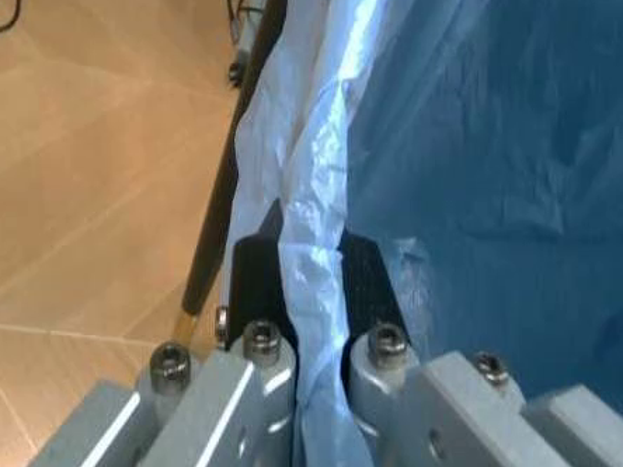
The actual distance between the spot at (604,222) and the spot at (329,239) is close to 6 in.
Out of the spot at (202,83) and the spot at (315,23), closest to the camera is the spot at (315,23).
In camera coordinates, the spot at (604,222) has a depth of 8 in.
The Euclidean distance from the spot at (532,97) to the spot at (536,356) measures 4 in.
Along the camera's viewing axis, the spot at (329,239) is 4 in out.
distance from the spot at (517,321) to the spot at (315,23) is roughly 7 in
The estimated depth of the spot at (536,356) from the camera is 9 in.
